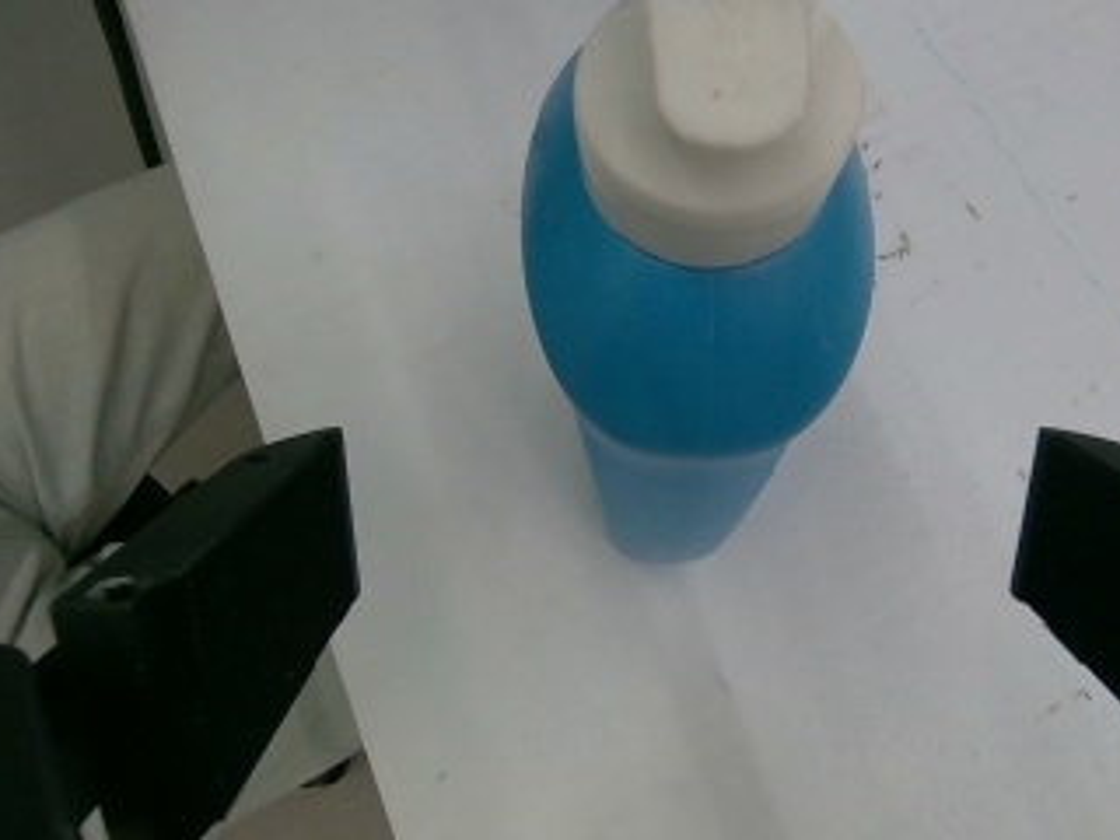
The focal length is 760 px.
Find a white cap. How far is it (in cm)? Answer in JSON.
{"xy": [715, 78], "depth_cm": 7.4}
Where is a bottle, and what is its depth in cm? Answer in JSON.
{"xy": [694, 183], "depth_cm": 7.9}
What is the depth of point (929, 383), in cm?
27.2
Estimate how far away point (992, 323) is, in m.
0.277
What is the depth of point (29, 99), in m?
1.065
